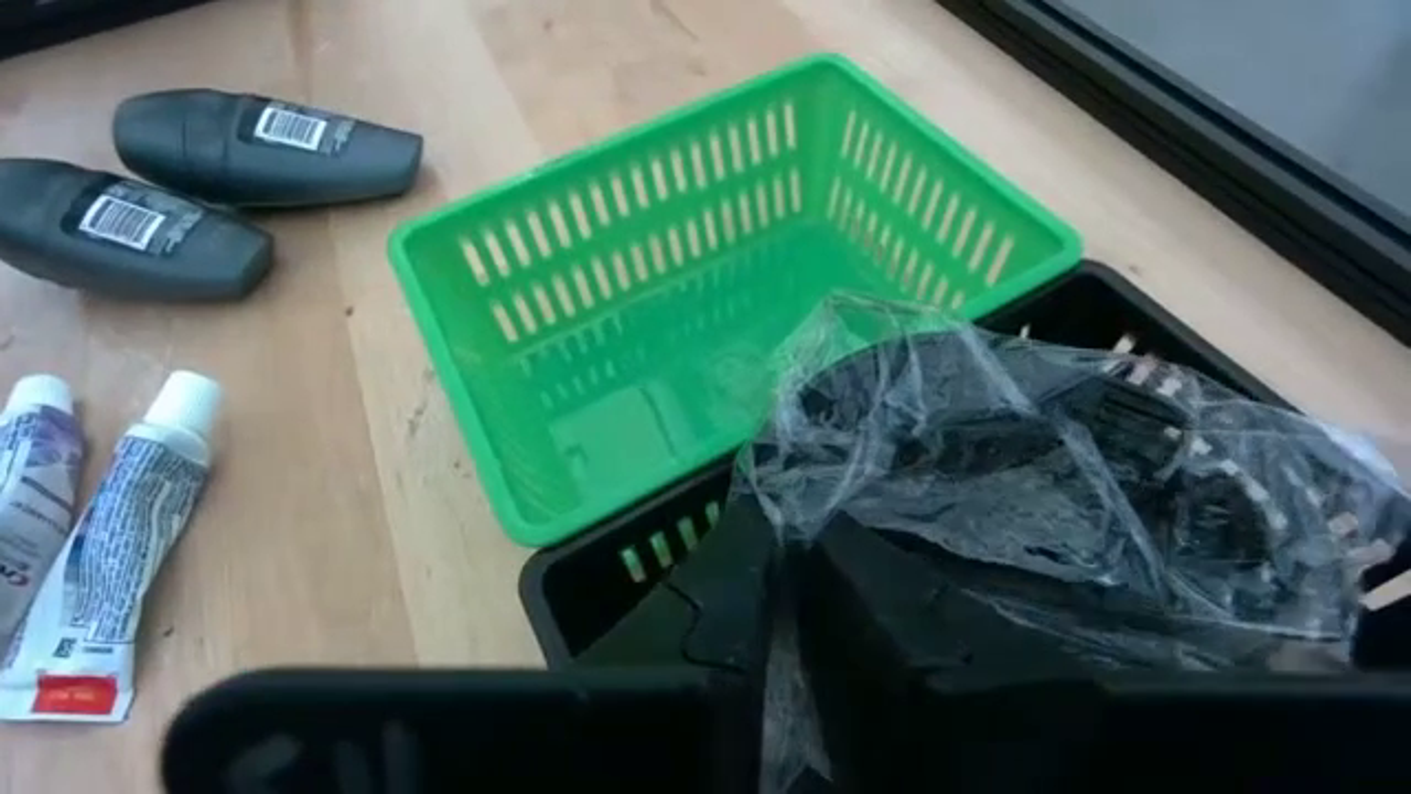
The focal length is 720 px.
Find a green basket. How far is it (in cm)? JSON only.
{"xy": [614, 279], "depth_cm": 23.8}
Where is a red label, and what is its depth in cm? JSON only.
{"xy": [71, 693], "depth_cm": 18.3}
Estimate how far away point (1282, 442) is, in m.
0.122
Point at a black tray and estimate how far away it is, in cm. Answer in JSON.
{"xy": [580, 581], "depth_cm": 14.4}
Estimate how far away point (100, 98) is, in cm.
36.6
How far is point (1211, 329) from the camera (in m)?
0.221
